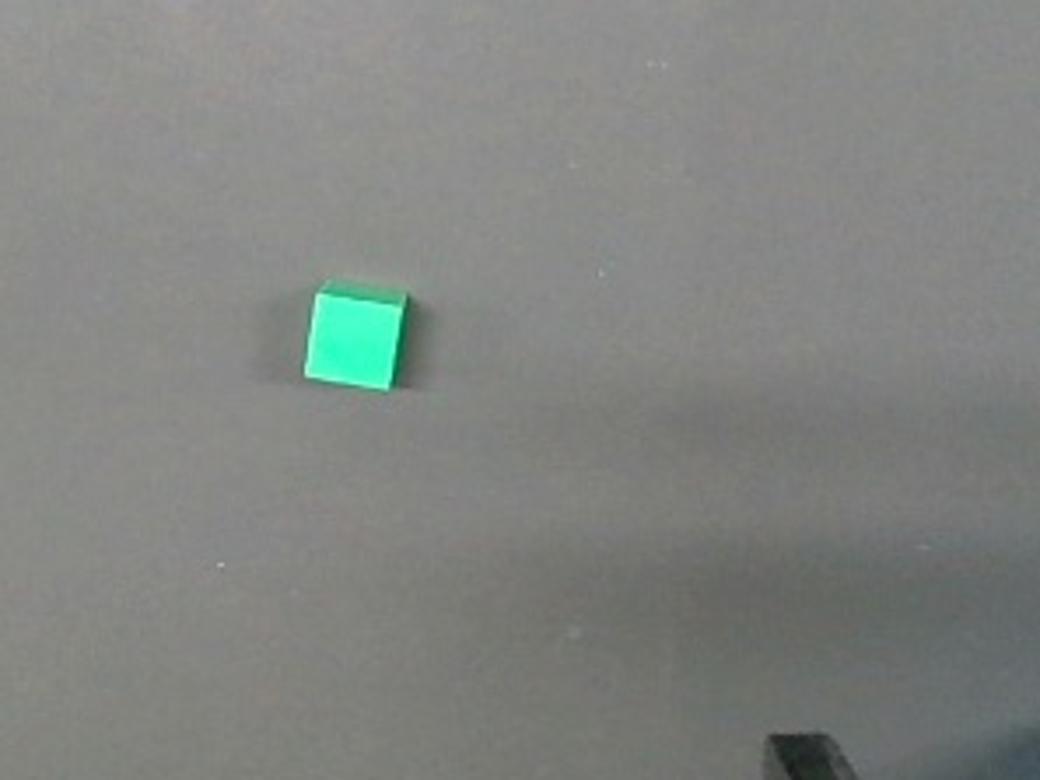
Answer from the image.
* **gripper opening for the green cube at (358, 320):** 34mm.
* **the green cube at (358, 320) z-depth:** 549mm.
